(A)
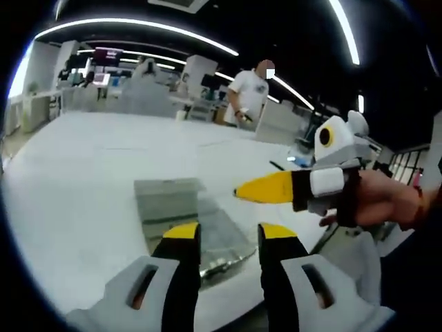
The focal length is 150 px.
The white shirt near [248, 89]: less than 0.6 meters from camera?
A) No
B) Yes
A) No
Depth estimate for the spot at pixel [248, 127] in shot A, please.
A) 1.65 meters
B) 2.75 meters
A) 1.65 meters
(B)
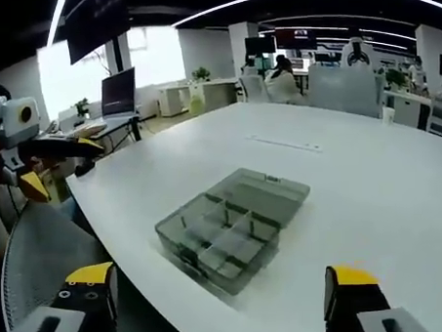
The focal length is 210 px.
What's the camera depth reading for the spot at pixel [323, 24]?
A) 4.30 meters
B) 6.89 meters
A) 4.30 meters
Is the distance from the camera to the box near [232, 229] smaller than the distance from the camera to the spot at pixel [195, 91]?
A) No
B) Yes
B) Yes
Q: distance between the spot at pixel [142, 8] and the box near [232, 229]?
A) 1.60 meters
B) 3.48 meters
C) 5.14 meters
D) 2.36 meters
C) 5.14 meters
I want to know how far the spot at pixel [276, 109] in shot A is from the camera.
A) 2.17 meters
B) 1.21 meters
B) 1.21 meters
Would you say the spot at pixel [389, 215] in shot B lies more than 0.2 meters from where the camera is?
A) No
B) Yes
B) Yes
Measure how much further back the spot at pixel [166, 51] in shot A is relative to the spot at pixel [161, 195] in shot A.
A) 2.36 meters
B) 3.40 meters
B) 3.40 meters
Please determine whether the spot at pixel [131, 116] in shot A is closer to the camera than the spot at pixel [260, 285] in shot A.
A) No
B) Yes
A) No
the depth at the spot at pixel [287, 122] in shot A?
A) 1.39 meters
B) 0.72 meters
A) 1.39 meters
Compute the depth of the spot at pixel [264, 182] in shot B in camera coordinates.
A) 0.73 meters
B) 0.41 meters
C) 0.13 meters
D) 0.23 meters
B) 0.41 meters
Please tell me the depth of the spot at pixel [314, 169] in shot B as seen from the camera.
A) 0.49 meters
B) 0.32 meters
A) 0.49 meters
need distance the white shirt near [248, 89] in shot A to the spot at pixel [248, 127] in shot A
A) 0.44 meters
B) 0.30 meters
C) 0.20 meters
A) 0.44 meters
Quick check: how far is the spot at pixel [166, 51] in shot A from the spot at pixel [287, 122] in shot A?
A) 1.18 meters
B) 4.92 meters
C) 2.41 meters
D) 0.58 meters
B) 4.92 meters
